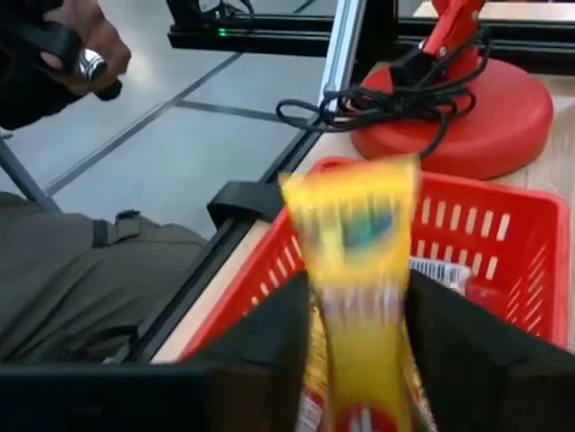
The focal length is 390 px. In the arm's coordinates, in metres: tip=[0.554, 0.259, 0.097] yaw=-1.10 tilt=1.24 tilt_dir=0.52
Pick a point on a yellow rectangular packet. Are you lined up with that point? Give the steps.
Yellow rectangular packet: at (361, 288)
Going straight down, the gripper lands at: (356, 285)
Gap right in the image ≈ 0.002 m
Gap up in the image ≈ -0.011 m
Image right, in the arm's axes = (cos(yaw), sin(yaw)) = (cos(-1.10), sin(-1.10)) = (0.454, -0.891)
Image up, in the arm's axes = (-sin(yaw), cos(yaw)) = (0.891, 0.454)
Move = gap right × image right + gap up × image up = 0.002 × (0.454, -0.891) + (-0.011) × (0.891, 0.454) = (-0.009, -0.007) m
New position = tip + move = (0.554, 0.259) + (-0.009, -0.007) = (0.545, 0.252) m
Distance to move = √((-0.009)² + (-0.007)²) = 0.011 m
Lined up (within 0.02 m)? 0.011 < 0.02, so yes
